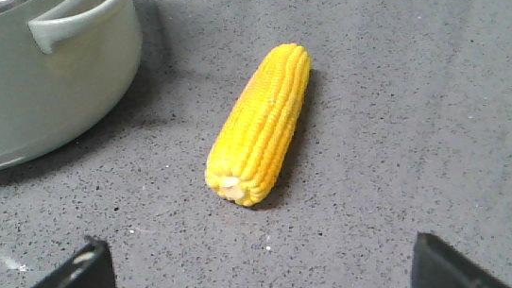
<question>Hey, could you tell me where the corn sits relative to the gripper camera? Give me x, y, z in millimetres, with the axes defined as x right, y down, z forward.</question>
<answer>(-7, 5, 309)</answer>
